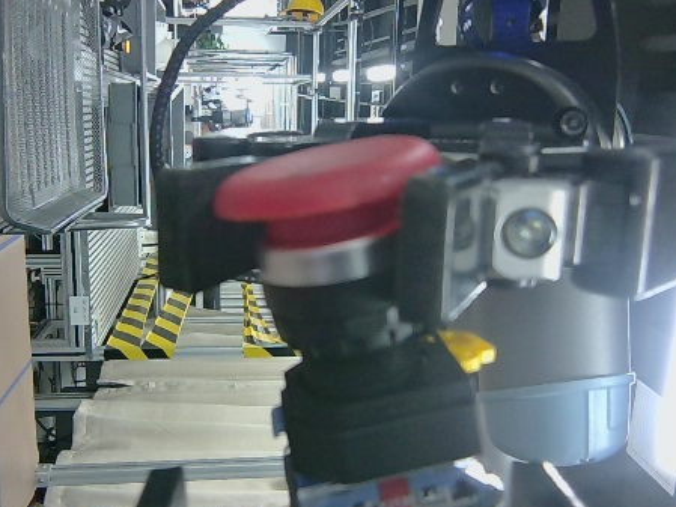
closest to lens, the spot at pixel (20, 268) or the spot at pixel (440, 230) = The spot at pixel (440, 230).
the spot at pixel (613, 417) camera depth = 32 cm.
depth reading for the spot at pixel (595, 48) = 22 cm.
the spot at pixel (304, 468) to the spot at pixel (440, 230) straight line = 8 cm.
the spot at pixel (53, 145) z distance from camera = 76 cm.
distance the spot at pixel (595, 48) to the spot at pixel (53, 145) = 67 cm.
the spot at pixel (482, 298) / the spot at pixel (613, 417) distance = 8 cm.
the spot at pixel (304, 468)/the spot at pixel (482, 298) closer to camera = The spot at pixel (304, 468).
